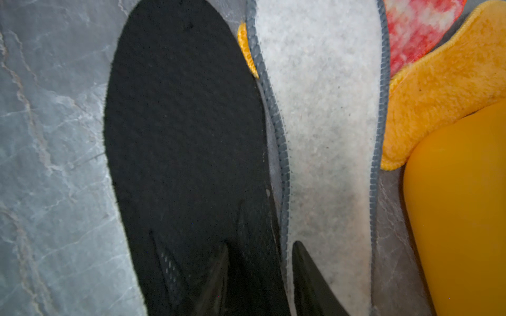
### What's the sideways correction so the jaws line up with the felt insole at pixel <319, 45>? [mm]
Right by 34 millimeters.

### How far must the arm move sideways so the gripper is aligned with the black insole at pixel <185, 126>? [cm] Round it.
Left by 4 centimeters.

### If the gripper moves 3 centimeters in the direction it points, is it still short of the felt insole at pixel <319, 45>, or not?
Yes.

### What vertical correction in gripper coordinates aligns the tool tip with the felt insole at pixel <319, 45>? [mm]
Up by 94 millimeters.

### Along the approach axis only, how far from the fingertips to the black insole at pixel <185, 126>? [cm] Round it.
About 3 centimeters.

